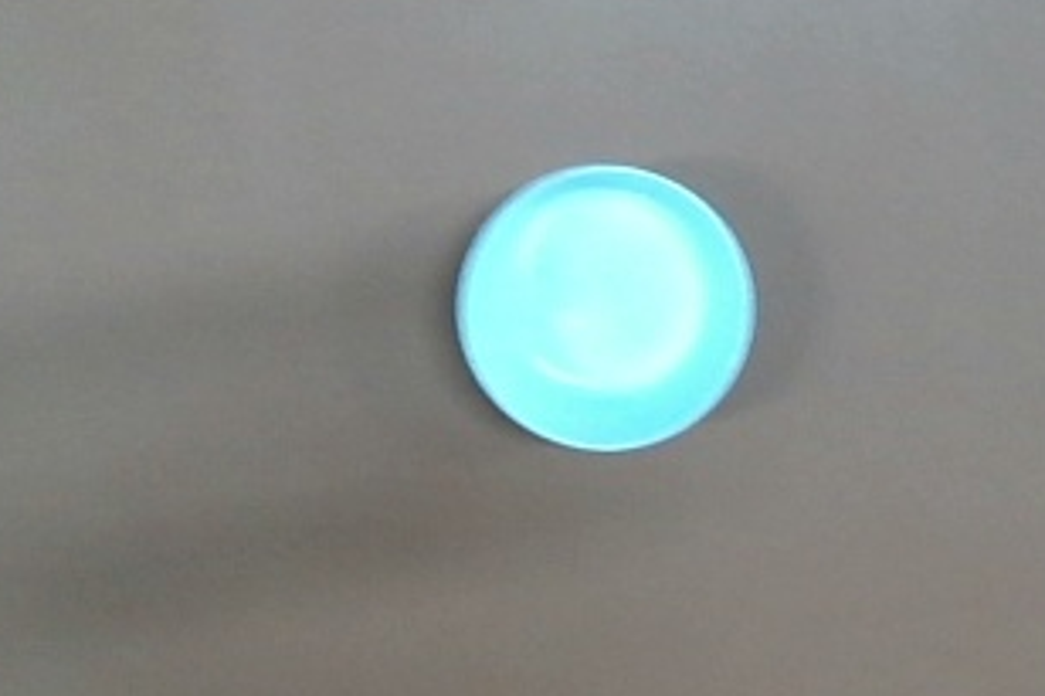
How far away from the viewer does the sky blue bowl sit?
I'd estimate 57.3 cm.

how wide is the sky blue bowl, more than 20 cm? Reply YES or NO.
NO.

